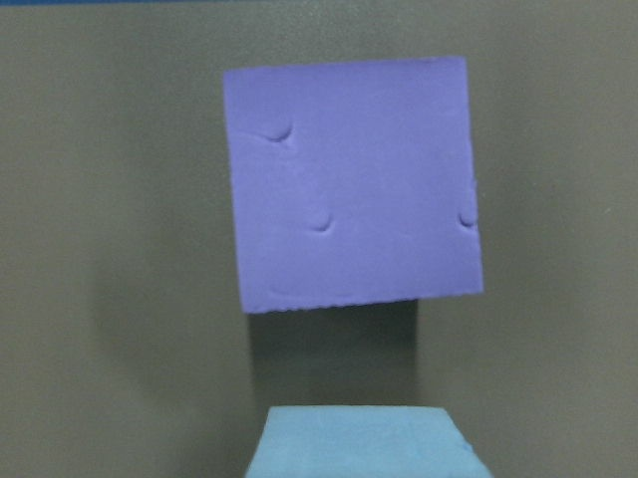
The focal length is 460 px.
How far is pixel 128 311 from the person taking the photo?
0.568 feet

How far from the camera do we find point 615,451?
18.5cm

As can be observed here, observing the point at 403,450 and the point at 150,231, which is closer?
the point at 403,450

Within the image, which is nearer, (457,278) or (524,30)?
(457,278)

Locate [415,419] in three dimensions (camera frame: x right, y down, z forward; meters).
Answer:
(0.030, 0.057, 0.143)

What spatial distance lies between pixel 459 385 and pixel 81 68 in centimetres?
18.8

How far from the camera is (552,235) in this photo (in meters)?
0.181

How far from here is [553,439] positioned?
18.3cm

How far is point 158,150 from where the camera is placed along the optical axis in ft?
0.564

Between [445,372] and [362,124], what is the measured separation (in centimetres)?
11.1

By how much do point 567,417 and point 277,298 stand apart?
0.464 feet

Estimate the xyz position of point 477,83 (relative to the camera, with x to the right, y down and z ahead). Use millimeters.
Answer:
(61, -59, 177)

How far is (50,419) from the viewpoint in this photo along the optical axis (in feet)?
0.567

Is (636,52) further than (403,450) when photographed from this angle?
Yes

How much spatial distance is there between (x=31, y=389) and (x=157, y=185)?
9.0cm

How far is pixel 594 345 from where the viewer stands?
18.3 cm

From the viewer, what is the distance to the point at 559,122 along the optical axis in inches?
7.06

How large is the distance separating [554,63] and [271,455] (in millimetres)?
173

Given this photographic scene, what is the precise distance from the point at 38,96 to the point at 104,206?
4.7 centimetres

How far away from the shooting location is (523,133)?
0.179 meters

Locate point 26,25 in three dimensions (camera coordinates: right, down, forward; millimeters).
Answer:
(-108, -78, 168)
